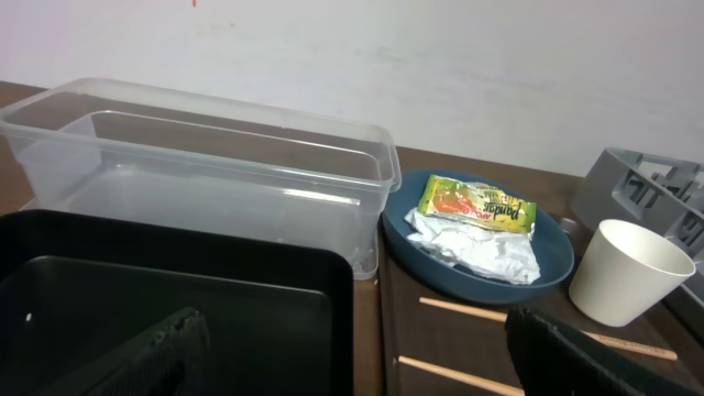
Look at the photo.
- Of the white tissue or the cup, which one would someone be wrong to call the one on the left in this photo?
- the cup
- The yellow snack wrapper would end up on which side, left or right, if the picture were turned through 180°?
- left
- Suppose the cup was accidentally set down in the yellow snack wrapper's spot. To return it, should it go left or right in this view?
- right
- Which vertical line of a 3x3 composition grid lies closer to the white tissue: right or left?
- right
